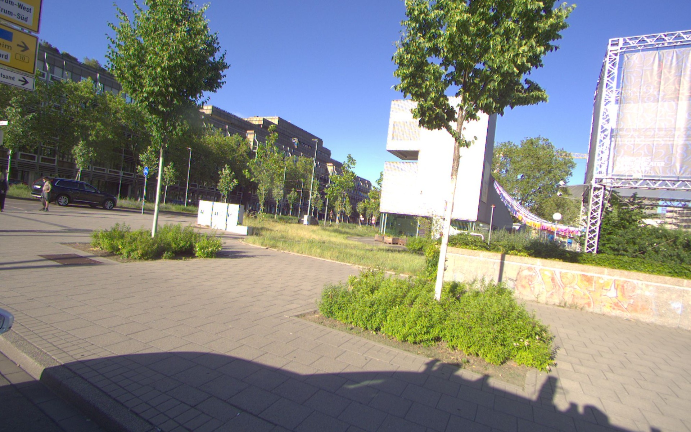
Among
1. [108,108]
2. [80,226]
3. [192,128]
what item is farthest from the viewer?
[108,108]

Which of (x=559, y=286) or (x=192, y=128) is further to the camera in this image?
(x=192, y=128)

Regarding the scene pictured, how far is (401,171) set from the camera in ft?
115

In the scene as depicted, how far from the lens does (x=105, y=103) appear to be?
53.4m

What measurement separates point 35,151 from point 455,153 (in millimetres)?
70215

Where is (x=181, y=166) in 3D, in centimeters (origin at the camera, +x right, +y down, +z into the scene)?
(-2922, -1009, 6271)

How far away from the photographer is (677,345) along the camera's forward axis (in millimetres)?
5623

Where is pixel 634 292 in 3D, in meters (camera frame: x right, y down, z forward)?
(5.74, 1.28, 7.09)

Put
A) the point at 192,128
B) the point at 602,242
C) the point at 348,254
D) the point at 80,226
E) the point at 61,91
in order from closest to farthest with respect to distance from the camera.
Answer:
1. the point at 192,128
2. the point at 348,254
3. the point at 80,226
4. the point at 602,242
5. the point at 61,91

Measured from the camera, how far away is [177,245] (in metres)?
8.45

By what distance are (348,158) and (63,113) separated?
49.3 meters

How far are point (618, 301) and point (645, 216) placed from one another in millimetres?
8733

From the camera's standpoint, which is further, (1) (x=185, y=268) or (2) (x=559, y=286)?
(2) (x=559, y=286)

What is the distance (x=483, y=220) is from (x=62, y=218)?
31.6 metres

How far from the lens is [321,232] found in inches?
1190

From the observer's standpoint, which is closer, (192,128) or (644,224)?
(192,128)

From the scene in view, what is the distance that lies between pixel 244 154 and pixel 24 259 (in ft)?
253

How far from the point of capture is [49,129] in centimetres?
4653

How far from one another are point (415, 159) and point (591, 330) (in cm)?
3414

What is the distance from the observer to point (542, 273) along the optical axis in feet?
25.9

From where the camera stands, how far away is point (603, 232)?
14.2 metres

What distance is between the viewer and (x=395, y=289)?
18.6 ft

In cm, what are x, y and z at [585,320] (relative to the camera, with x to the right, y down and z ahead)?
(444, 170, 661)
